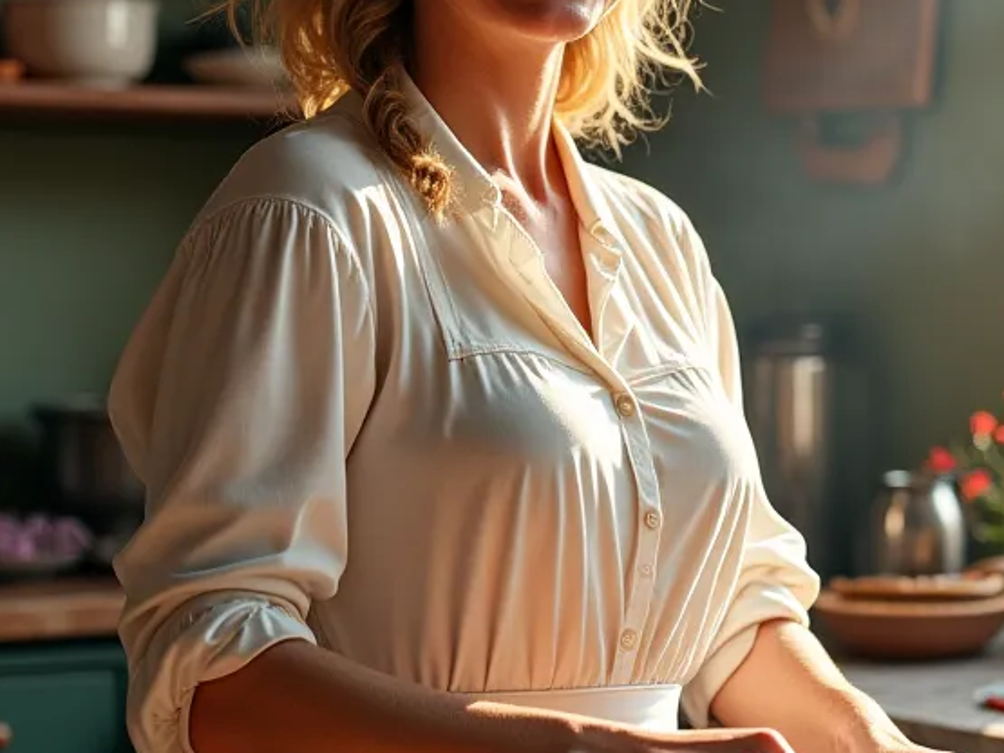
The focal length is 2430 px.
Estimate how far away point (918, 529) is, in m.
3.137
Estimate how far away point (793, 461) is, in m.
3.463
